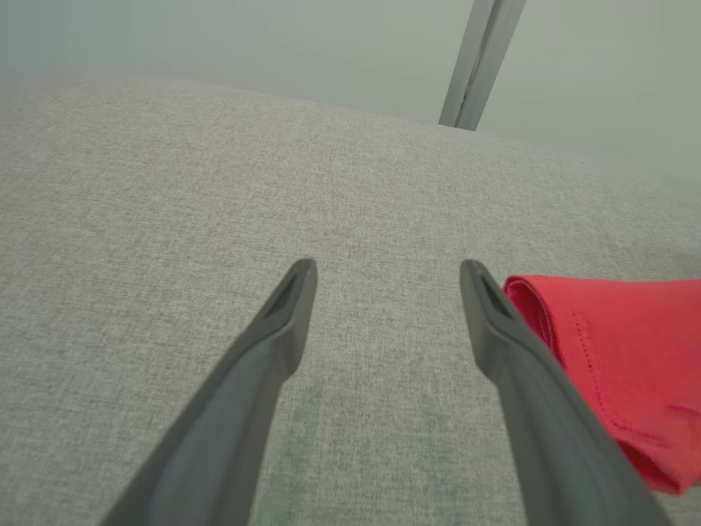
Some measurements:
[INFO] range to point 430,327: 16.9 cm
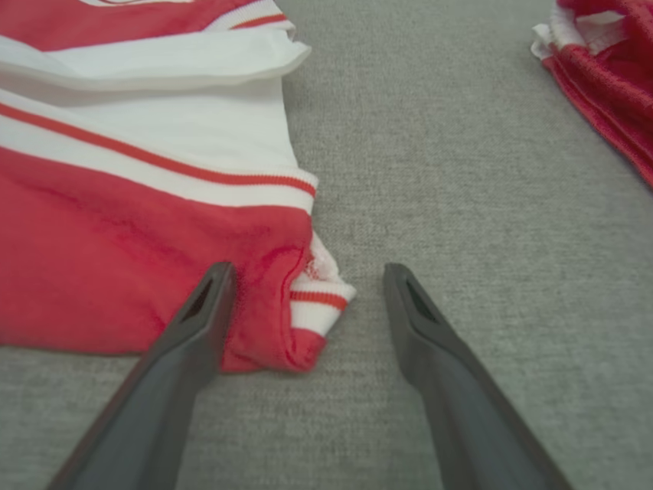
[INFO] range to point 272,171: 11.4 cm
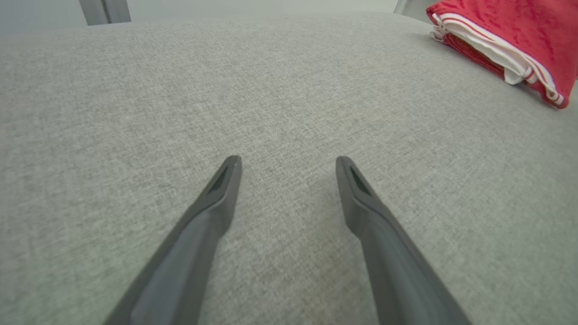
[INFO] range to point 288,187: 10.2 cm
